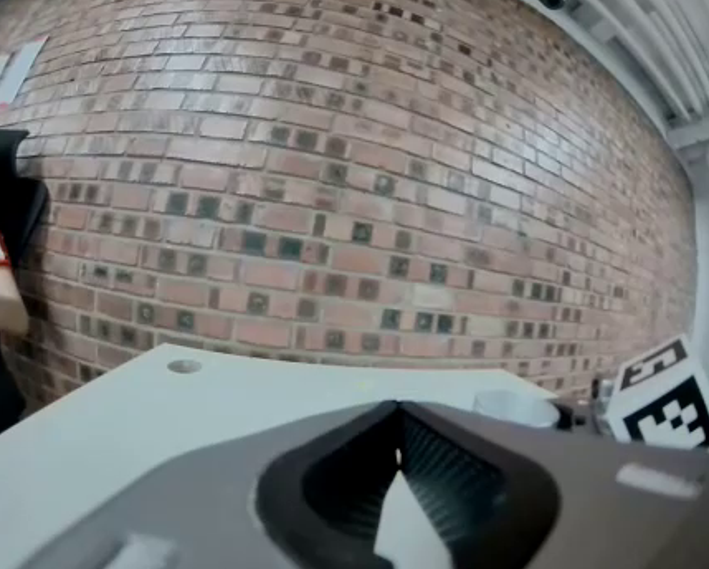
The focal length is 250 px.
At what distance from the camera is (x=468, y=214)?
0.55 metres

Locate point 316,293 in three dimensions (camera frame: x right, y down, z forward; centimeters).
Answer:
(-7.7, 1.8, 50.7)

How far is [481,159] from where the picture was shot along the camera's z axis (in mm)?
549

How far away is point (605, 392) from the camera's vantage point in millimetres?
123

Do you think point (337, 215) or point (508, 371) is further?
point (508, 371)

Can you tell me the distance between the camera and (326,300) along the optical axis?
0.51 meters

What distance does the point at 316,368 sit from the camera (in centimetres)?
47.1

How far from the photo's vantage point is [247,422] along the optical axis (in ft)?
0.88

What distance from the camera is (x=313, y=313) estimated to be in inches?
19.98

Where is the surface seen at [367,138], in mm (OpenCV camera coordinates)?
(23, -325, 505)

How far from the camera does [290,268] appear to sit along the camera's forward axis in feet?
1.63

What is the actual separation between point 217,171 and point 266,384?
0.42 m

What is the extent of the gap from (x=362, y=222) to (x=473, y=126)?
409 millimetres

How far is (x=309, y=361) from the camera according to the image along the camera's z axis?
510 mm

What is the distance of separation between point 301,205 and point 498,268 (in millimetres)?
494

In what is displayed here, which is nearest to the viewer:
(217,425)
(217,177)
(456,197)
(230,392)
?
(217,425)

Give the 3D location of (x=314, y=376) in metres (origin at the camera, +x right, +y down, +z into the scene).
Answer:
(-0.073, 0.164, 0.433)

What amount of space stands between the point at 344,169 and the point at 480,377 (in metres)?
0.56

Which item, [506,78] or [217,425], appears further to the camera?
[506,78]

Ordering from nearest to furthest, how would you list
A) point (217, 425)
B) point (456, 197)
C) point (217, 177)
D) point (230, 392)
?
point (217, 425)
point (230, 392)
point (217, 177)
point (456, 197)

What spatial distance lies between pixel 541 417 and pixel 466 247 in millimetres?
451

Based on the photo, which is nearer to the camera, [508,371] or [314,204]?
[314,204]

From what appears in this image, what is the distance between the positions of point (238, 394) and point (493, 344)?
0.58 meters
